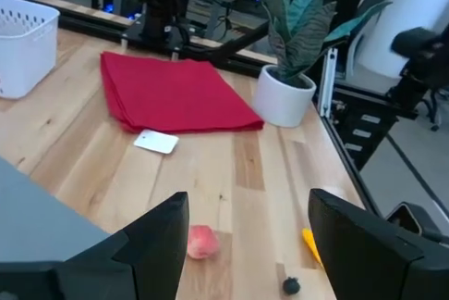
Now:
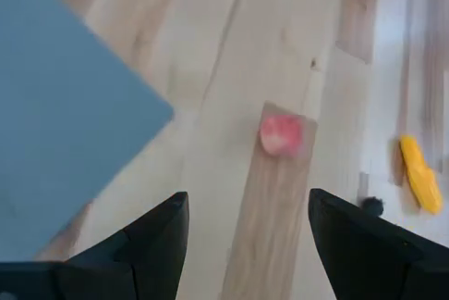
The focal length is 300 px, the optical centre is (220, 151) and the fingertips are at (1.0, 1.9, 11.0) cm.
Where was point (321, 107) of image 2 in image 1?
[233, 222]
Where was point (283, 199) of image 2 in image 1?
[213, 293]
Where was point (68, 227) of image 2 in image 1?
out of view
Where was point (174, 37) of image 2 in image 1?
[117, 195]
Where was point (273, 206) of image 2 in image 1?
out of view
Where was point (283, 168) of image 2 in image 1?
[208, 268]
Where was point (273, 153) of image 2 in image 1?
[197, 256]
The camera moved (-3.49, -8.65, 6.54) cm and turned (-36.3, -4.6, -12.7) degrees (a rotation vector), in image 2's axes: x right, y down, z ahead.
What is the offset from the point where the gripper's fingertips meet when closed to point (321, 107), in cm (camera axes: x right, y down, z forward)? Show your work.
Same point in image 1: (233, 222)
Lens distortion: small
Corrected for the turn = (233, 222) rotated by (36.3, 4.6, 12.7) degrees = (265, 29)
Disparity in y = 29 - 107 = -78 px
Pixels from centre = 29 - 151 = -122 px
Depth = (focal length * move down - pixels from centre * move ahead) / disparity = (300 * (-8.65) - (-122) * 6.54) / (-78) = (-2595 - (-797.88)) / (-78) = -1797.12 / (-78) = 23.0 cm
Right of the camera ~ 7.9 cm
Down from the camera ~ -3.3 cm
Offset = (right, down, depth) - fingertips = (7.9, -3.3, 23.0) - (1.0, 1.9, 11.0) = (6.9, -5.2, 12.0) cm
Between the fingers? no
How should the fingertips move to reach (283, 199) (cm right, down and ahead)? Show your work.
Same point in image 1: (213, 293)
Lens distortion: small
Corrected for the turn = (213, 293) rotated by (36.3, 4.6, 12.7) degrees = (229, 92)
Disparity in y = 92 - 199 = -107 px
Pixels from centre = 92 - 151 = -59 px
Depth = (focal length * move down - pixels from centre * move ahead) / disparity = (300 * (-8.65) - (-59) * 6.54) / (-107) = (-2595 - (-385.86)) / (-107) = -2209.14 / (-107) = 20.6 cm
Right of the camera = (x - centre x) * depth / focal length = (283 - 220) * 20.6 / 300 = 4.3 cm
Down from the camera = (y - centre y) * depth / focal length = (199 - 151) * 20.6 / 300 = 3.3 cm
Offset = (right, down, depth) - fingertips = (4.3, 3.3, 20.6) - (1.0, 1.9, 11.0) = (3.3, 1.4, 9.6) cm
Between the fingers? no
